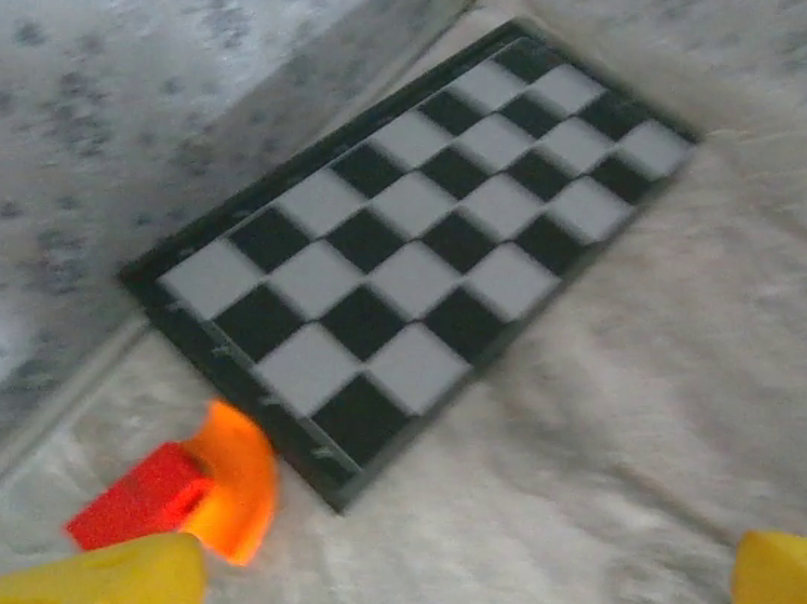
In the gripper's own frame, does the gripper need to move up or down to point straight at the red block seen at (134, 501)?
down
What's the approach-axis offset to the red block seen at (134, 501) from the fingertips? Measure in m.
0.150 m
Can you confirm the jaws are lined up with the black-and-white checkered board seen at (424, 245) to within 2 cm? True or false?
false
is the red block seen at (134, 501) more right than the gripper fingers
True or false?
false
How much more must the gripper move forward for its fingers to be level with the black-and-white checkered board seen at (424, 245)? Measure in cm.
27.4 cm
